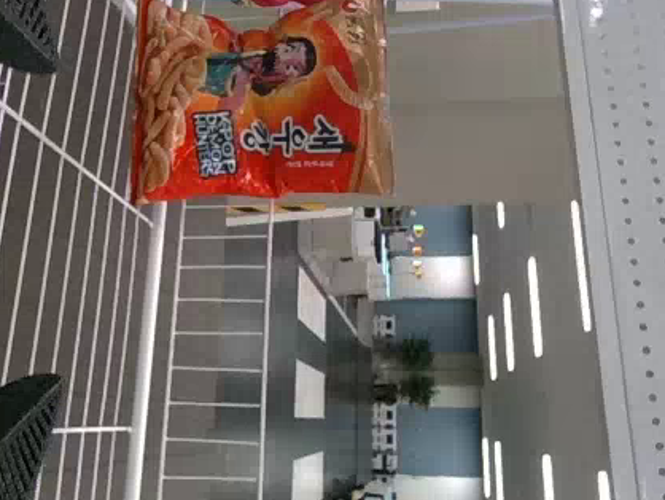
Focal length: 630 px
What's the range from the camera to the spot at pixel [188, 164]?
47.3 cm from the camera.
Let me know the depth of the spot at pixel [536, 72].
It's about 158.3 cm away.
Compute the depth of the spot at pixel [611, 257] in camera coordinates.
Around 47.3 cm.
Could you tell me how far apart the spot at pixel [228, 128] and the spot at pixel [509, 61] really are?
The distance is about 130.0 cm.
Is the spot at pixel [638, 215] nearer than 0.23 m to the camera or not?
No
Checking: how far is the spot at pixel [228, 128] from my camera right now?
The spot at pixel [228, 128] sits about 48.1 cm away.
